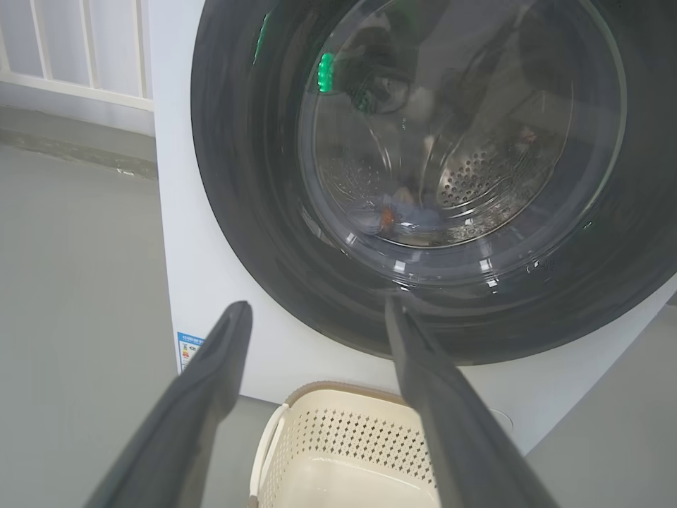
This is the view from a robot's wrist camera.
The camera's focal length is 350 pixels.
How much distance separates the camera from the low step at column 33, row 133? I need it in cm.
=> Approximately 106.5 cm.
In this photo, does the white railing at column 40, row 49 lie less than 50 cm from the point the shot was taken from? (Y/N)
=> N.
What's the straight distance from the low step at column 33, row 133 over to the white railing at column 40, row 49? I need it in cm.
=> roughly 27.6 cm
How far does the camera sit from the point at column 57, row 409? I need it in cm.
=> Approximately 48.5 cm.
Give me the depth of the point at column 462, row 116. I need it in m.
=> That's 0.324 m.
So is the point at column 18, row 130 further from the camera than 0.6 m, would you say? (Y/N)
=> Y.
